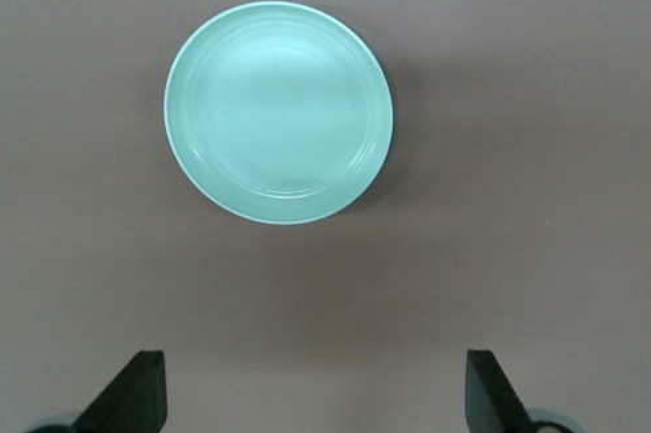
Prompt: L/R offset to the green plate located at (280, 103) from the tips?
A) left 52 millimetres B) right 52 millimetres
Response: A

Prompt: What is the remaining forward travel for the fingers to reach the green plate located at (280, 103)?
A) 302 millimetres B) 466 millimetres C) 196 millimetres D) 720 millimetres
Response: A

